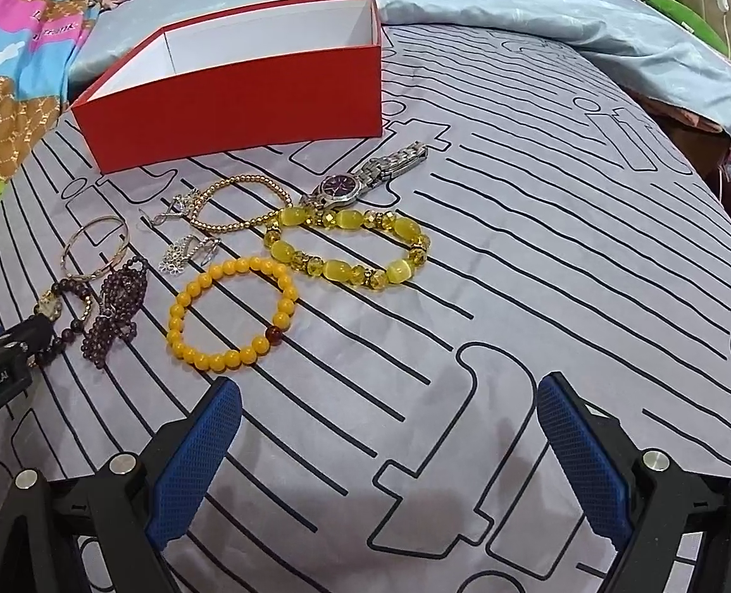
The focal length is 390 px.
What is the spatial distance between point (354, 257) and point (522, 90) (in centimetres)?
23.0

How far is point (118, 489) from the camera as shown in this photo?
62mm

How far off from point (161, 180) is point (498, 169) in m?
0.229

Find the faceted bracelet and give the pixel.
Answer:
(347, 249)

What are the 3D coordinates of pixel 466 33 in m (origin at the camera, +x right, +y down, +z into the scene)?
(0.115, -0.309, 0.375)

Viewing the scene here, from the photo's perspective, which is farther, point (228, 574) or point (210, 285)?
point (210, 285)

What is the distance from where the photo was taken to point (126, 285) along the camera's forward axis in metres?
0.190

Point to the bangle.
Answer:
(93, 246)

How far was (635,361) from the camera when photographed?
151mm

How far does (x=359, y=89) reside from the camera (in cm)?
21.9

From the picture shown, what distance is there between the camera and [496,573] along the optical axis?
4.36 inches

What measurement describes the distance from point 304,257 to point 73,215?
202 mm

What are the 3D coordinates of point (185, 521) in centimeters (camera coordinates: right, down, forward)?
(-4.2, 5.3, 7.4)

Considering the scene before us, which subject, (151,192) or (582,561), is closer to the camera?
(582,561)

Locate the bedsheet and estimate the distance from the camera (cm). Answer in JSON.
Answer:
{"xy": [514, 293], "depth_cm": 17.8}

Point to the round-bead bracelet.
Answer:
[230,315]

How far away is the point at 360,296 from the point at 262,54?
12.61 inches

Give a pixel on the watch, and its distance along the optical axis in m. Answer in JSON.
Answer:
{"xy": [369, 179], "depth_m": 0.221}

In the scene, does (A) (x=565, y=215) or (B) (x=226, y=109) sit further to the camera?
(B) (x=226, y=109)

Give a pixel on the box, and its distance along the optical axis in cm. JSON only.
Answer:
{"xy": [236, 103], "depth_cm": 22.1}

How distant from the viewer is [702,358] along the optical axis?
5.74 inches

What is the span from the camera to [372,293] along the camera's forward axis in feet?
0.604

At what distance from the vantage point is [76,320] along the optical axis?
0.180 meters
